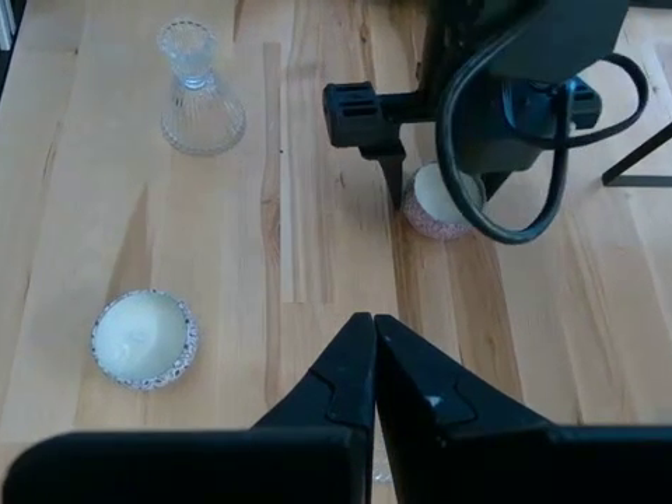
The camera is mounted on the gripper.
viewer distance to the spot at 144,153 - 14 in.
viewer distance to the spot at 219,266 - 13 in.
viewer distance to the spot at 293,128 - 15 in.
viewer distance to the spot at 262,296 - 13 in.
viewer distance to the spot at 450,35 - 10 in.
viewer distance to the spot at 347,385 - 3 in.
